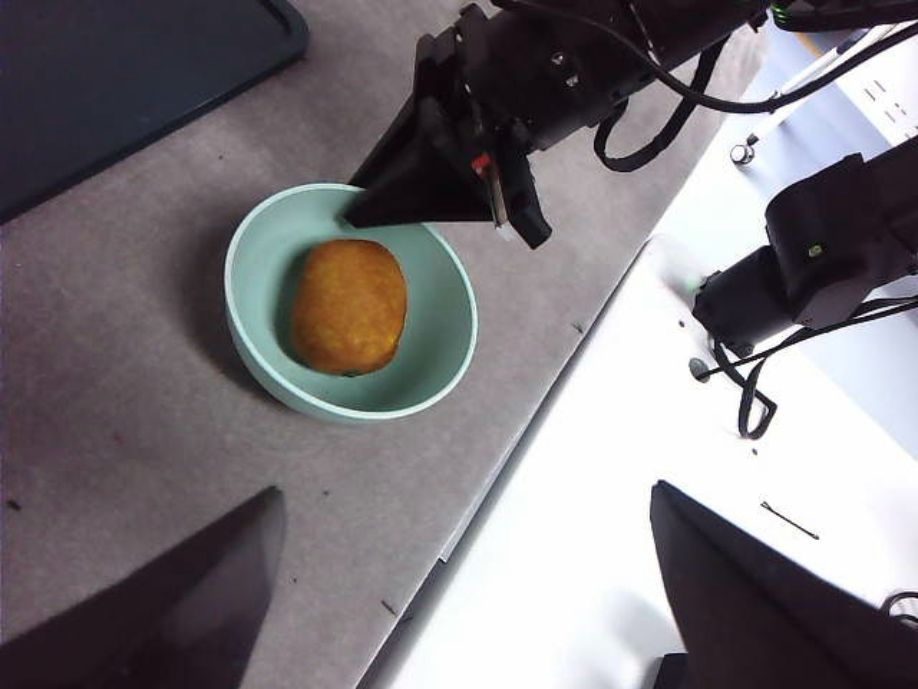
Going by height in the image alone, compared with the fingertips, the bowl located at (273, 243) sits higher.
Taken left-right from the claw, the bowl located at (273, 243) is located 3.8 inches left.
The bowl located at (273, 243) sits 12.6 inches from the camera.
